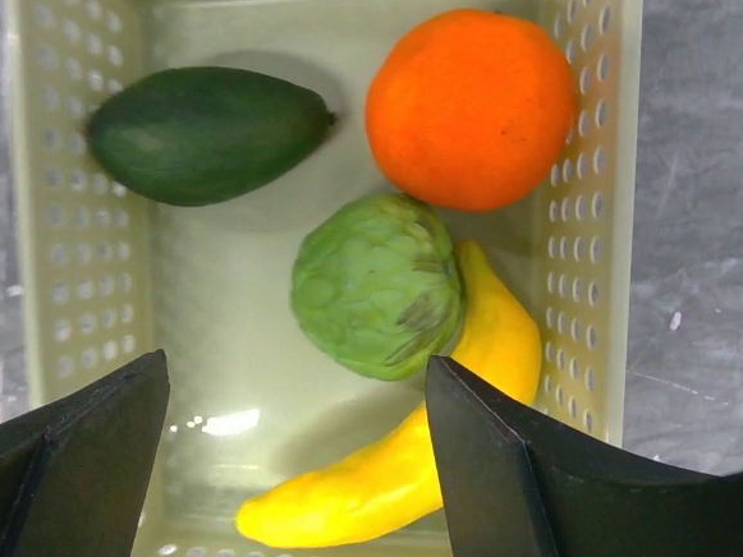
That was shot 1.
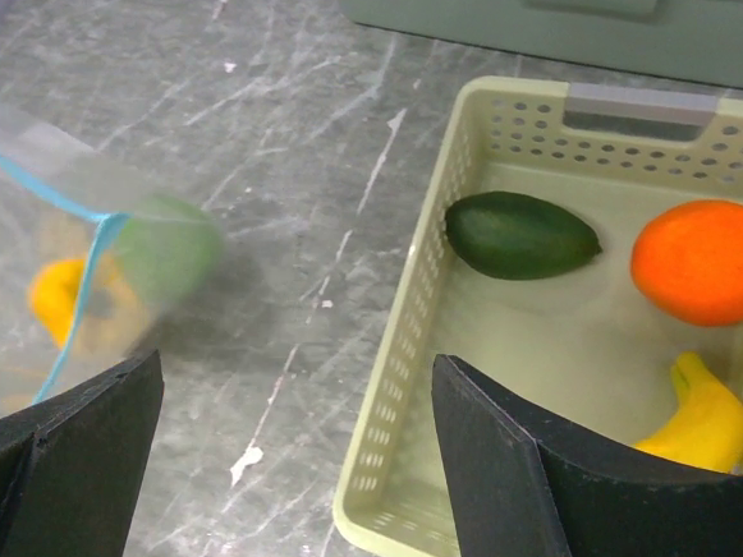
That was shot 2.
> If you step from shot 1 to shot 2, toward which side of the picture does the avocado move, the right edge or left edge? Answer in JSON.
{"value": "right edge"}
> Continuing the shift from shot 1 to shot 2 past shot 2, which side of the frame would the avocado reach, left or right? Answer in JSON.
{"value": "right"}
